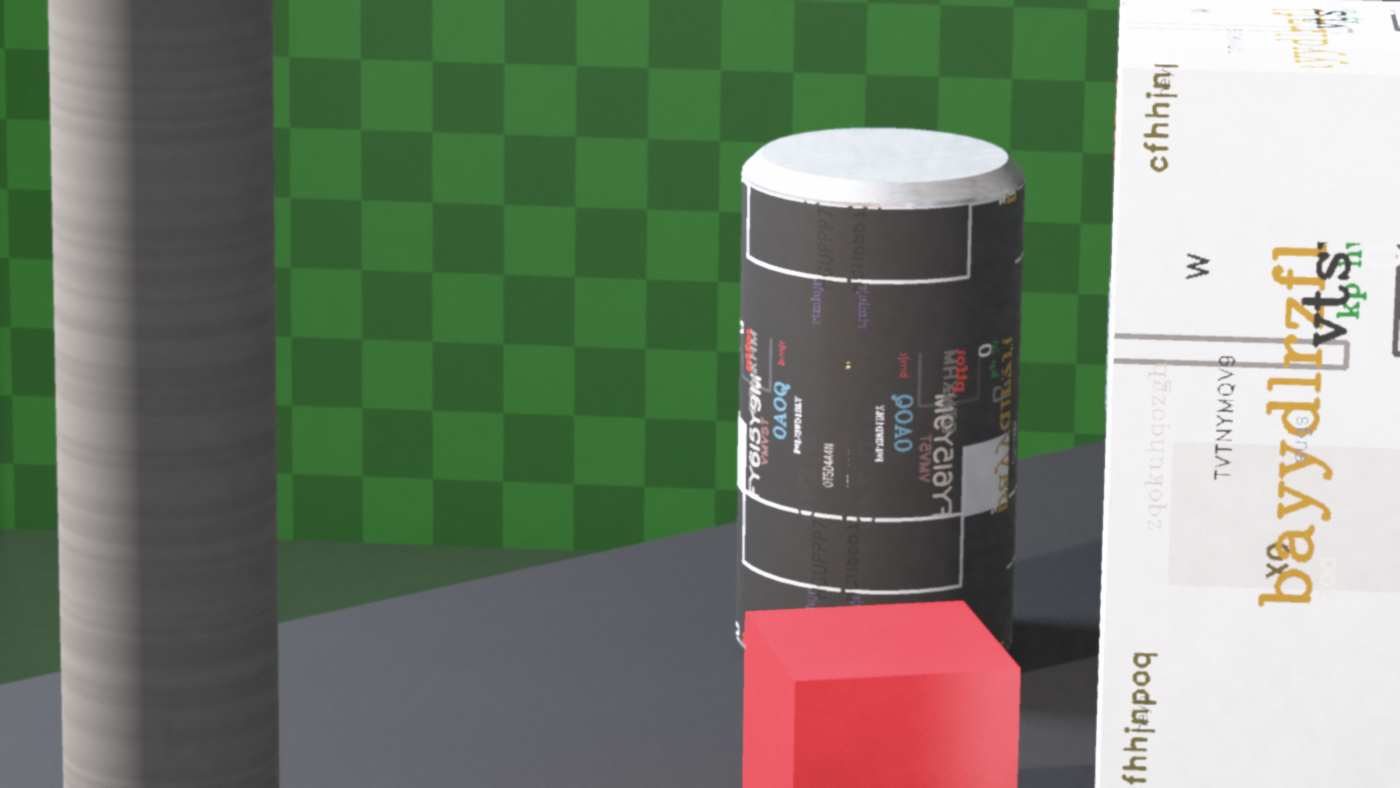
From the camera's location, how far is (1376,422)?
106.9 cm

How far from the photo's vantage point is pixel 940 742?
3.756 feet

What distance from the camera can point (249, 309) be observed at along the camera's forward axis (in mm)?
551

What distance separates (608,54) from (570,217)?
0.142m

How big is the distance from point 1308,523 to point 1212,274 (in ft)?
0.177

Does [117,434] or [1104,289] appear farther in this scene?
[1104,289]

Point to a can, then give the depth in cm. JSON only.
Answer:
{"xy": [879, 373], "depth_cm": 126.1}

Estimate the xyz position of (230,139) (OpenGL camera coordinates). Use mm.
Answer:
(-47, 25, -545)

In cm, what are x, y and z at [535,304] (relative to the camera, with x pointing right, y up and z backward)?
(-13.7, 7.4, -455.2)

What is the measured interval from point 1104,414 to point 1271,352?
11.394 ft

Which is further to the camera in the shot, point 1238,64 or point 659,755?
point 659,755

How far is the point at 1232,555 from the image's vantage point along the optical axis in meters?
1.078

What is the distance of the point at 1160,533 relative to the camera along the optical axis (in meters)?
1.078

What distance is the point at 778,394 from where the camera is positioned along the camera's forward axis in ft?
4.176

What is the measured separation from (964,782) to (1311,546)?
11.0cm

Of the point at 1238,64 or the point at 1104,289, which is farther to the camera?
the point at 1104,289

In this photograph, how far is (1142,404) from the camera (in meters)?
1.071

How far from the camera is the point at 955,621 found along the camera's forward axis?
1.176m
